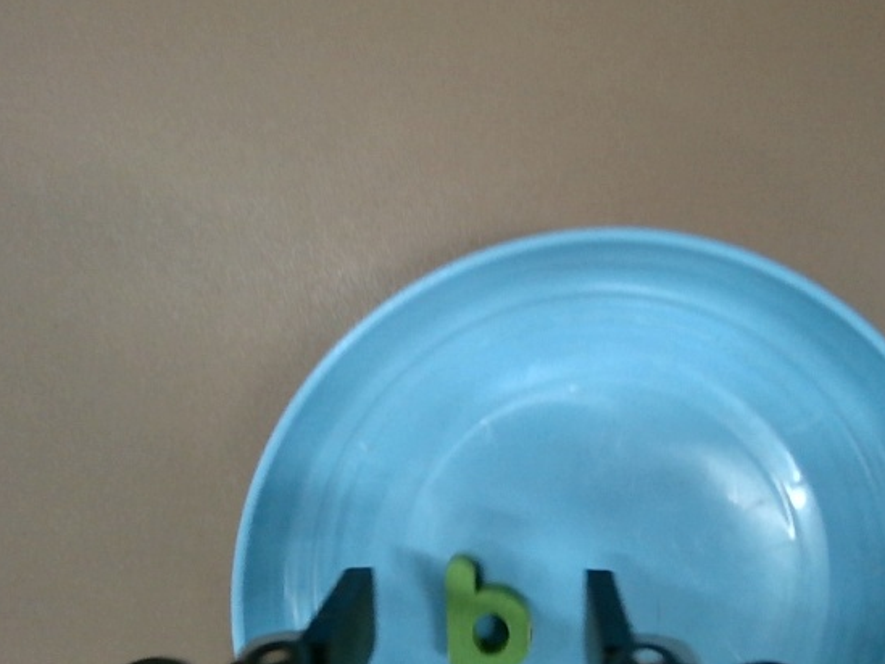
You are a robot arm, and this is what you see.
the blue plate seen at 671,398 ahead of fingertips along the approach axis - 2 centimetres
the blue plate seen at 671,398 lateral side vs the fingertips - right
